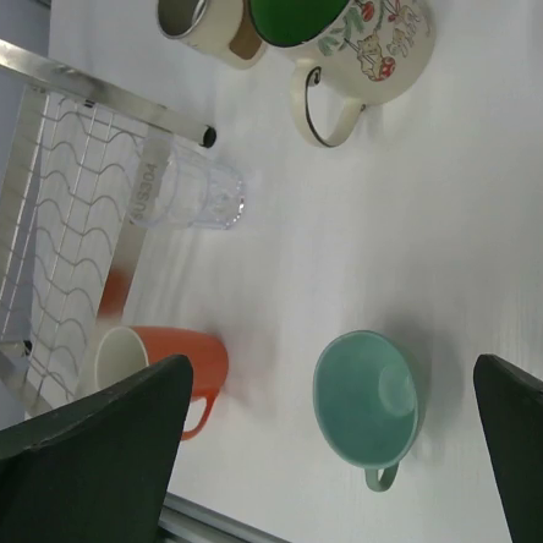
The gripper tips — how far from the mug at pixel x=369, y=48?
Approximately 27.0 centimeters.
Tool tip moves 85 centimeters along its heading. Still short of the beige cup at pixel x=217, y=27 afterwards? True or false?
false
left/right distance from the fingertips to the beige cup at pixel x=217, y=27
Around 11.0 centimeters left.
